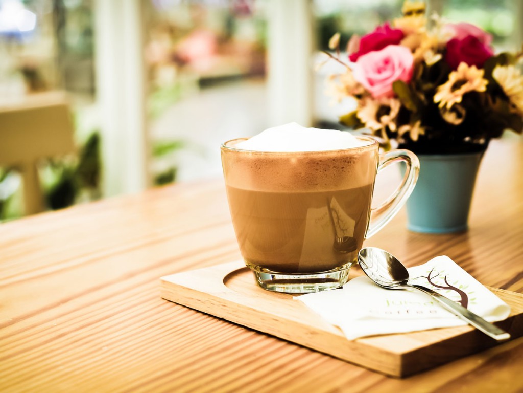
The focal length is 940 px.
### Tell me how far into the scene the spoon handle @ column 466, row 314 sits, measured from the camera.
Approximately 48.9cm

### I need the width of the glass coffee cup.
Approximately 8.3cm

